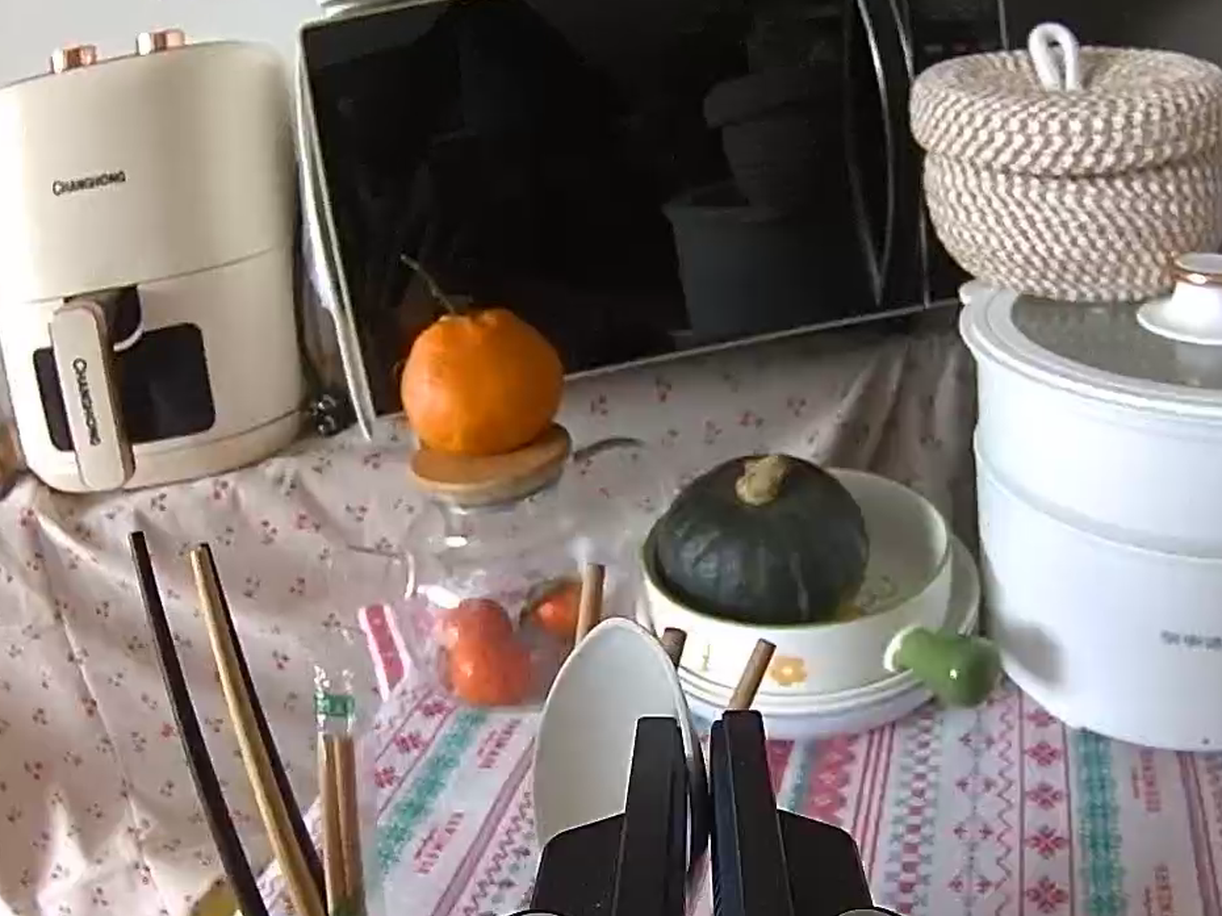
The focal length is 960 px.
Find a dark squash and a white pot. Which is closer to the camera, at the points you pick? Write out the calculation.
Dark squash: at (761, 539), depth ~ 43.7 cm
White pot: at (1149, 647), depth ~ 36.9 cm
Compare the depths: 36.9 < 43.7
Answer: white pot
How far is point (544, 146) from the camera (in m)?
0.540
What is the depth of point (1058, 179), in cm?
39.5
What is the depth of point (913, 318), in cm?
70.4
